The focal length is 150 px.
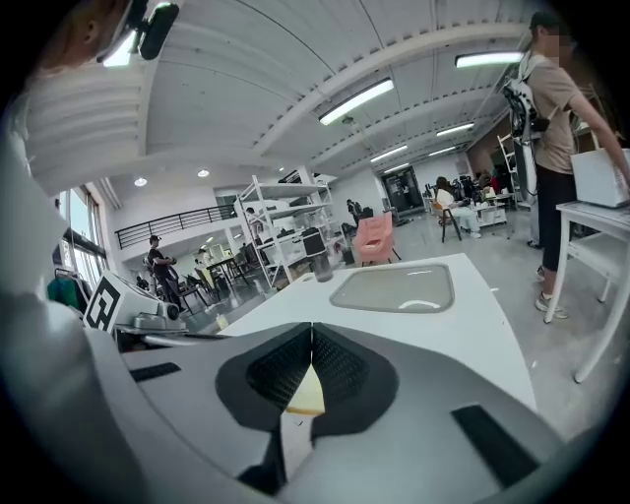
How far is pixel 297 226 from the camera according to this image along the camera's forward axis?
2851 mm

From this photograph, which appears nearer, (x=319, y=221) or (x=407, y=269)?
(x=407, y=269)

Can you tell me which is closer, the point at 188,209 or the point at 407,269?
the point at 407,269

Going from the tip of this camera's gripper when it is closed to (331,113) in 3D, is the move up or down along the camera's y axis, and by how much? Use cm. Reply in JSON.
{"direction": "up", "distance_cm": 206.3}

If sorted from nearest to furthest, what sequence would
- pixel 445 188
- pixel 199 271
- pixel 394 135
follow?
pixel 445 188 → pixel 199 271 → pixel 394 135

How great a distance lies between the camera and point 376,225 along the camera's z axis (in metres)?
2.544

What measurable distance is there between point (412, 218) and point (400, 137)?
312.6cm

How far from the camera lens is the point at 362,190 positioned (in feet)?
17.316

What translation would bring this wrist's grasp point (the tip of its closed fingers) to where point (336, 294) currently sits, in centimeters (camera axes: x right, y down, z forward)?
(8.4, 10.8, 40.3)

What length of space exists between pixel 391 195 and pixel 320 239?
6.075 m

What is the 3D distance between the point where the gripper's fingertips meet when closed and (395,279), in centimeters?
46.8

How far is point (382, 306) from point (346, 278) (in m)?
0.287

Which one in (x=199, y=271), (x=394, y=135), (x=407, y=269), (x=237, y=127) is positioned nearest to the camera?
(x=407, y=269)

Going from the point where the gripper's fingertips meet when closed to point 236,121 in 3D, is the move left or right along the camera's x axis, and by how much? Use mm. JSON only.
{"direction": "left", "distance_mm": 1185}

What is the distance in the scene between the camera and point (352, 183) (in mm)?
5412

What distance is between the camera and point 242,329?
47.9 cm

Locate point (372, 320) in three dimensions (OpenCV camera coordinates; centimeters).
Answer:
(14.3, 17.5, 33.2)

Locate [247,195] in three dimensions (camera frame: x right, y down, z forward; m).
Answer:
(-1.063, -0.859, 2.179)

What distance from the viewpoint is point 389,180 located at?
5.283 metres

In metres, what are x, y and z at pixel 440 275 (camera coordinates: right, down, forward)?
(0.389, 0.080, 0.375)

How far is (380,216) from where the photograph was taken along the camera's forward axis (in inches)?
99.73

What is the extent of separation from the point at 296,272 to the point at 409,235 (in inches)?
124.80

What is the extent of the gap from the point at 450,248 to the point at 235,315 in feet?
11.841

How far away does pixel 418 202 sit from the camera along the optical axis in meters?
4.947

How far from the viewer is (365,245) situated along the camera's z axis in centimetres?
241.1

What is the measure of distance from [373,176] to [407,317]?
572.5 cm

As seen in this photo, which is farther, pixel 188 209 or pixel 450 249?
pixel 188 209
